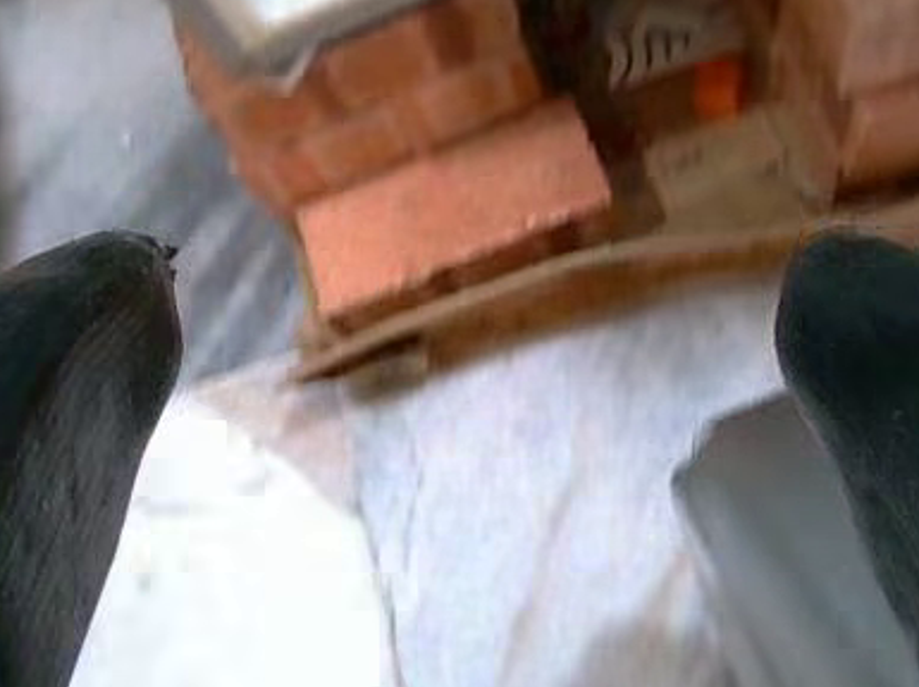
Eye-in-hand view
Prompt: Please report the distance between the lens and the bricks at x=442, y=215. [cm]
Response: About 64.0 cm.

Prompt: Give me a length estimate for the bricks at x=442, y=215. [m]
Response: About 0.203 m.

